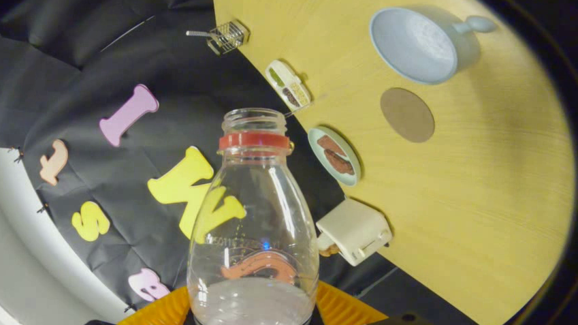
Input: Which is the closer of the two, the round brown coaster near [408, 114] or the white box near [355, 231]? Use a full sentence.
Output: Of the round brown coaster near [408, 114] and the white box near [355, 231], the lower depth value goes to the round brown coaster.
Input: Which is the closer of the two, the surface at [167, 165] or the little snack tray near [289, 84]? Use a full sentence.
Output: Of the surface at [167, 165] and the little snack tray near [289, 84], the lower depth value goes to the little snack tray near [289, 84].
Input: Which is the closer of the two, the surface at [160, 163] or the surface at [340, 35]? Use a full sentence.
Output: Of the surface at [160, 163] and the surface at [340, 35], the lower depth value goes to the surface at [340, 35].
